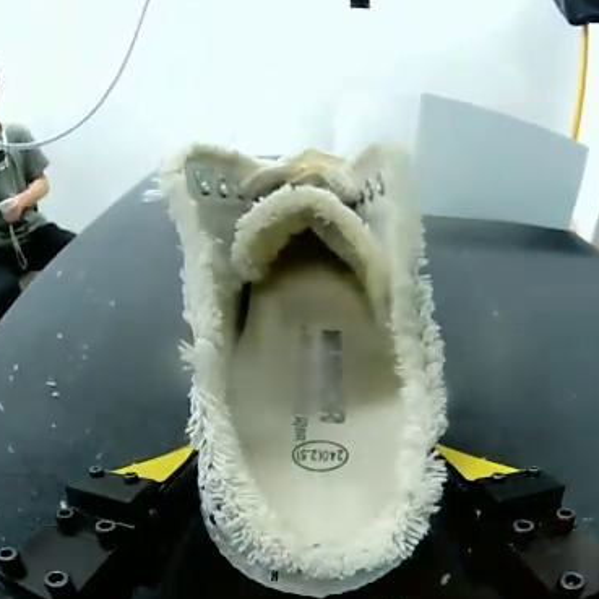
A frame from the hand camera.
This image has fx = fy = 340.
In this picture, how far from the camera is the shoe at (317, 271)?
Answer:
15.4 centimeters
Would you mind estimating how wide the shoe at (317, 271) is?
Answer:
7.2 centimeters
